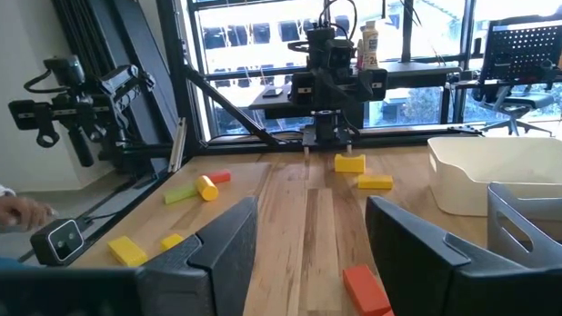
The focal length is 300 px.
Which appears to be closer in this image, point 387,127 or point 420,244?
point 420,244

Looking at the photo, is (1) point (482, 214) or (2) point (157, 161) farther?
(2) point (157, 161)

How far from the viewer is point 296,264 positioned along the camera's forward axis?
35.6 centimetres

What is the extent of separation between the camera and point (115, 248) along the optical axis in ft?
1.32

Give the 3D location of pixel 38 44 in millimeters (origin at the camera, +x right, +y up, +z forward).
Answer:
(-1822, 858, 2248)

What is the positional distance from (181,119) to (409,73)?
934 mm

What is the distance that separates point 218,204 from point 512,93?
3707 millimetres

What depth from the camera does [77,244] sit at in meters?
0.45

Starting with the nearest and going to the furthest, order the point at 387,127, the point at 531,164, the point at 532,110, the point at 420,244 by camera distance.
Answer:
the point at 420,244
the point at 531,164
the point at 387,127
the point at 532,110

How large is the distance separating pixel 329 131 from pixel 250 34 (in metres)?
3.14

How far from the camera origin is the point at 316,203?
1.641 ft

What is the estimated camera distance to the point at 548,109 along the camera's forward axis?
3007 millimetres

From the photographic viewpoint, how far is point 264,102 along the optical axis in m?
1.18

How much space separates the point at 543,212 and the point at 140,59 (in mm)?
2975

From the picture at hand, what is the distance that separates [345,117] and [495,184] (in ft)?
1.57

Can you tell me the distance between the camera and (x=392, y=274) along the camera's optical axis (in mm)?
85

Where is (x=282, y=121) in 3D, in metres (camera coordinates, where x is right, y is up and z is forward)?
(0.006, 0.143, 1.156)

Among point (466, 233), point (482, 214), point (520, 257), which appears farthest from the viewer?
point (482, 214)

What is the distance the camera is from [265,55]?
11.732 feet

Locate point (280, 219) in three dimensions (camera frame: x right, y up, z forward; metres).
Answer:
(0.000, -0.096, 0.462)

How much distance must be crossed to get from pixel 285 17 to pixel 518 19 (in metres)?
2.18

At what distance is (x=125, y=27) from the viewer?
2567mm

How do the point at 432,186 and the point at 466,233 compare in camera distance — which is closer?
the point at 466,233
